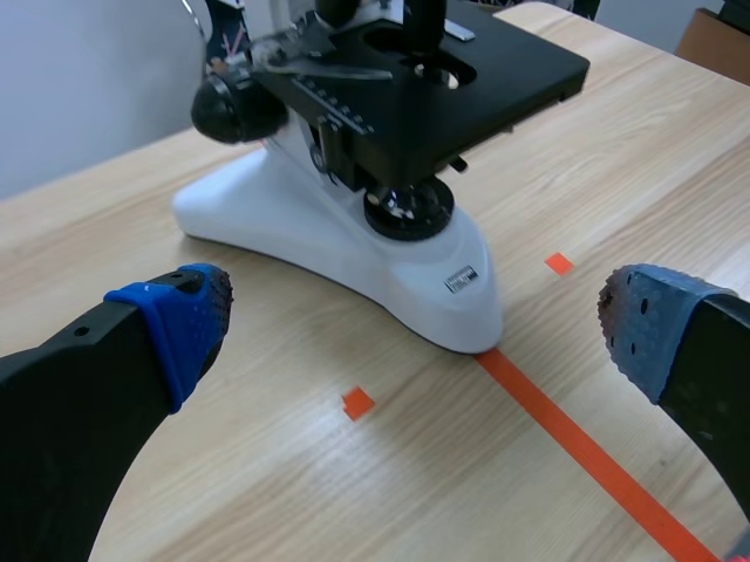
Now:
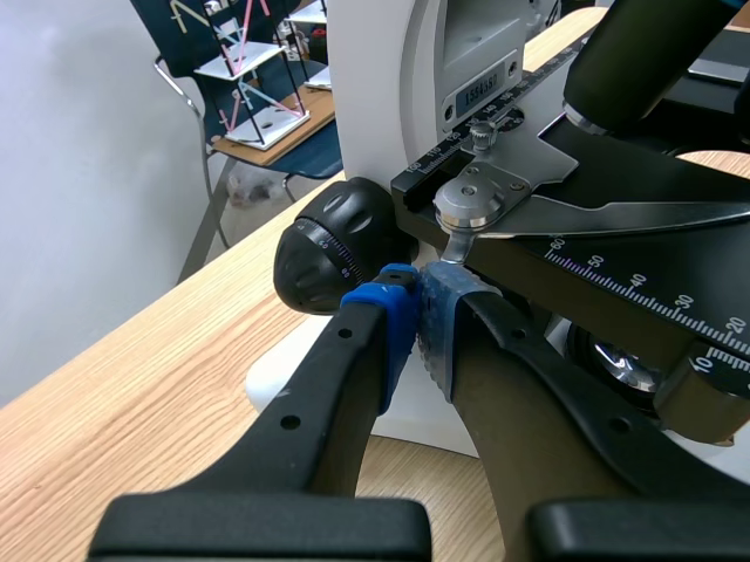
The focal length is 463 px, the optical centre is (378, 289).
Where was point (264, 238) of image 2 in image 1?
hidden
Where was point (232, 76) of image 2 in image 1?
[238, 4]
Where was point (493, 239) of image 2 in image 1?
[275, 75]
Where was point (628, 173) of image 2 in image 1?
[352, 61]
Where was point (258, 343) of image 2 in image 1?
hidden
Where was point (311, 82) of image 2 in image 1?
hidden
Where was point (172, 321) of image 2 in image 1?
[135, 169]
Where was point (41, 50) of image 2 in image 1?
out of view
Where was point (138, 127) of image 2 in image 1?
[147, 35]
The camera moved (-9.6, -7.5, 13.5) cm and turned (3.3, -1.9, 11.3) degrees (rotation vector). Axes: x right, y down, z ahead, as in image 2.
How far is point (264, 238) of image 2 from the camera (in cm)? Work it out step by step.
Same point in image 1: hidden, so can't triangulate
Estimated depth: about 42.0 cm
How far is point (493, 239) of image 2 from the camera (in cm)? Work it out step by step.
Same point in image 1: (275, 75)
Lens distortion: small
Without the rotation = (275, 75) rotated by (-3.3, 1.9, -11.3) degrees = (257, 130)
Parallax in x = 257 - 493 = -236 px
Pixels from centre = 257 - 378 = -121 px
Depth = (focal length * move right - pixels from centre * move ahead) / parallax = (463 * (-9.6) - (-121) * 13.5) / (-236) = (-4444.8 - (-1633.5)) / (-236) = -2811.3 / (-236) = 11.9 cm
